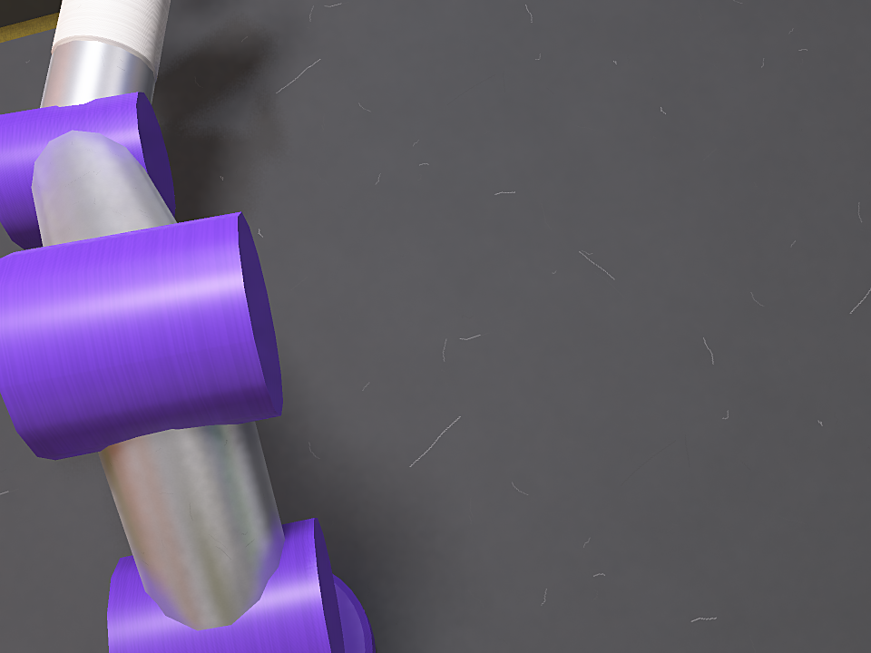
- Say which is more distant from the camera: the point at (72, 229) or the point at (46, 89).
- The point at (46, 89).
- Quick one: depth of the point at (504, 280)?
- Approx. 654 millimetres.
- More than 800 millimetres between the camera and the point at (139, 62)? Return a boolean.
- False
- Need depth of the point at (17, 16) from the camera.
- Approx. 1555 millimetres.
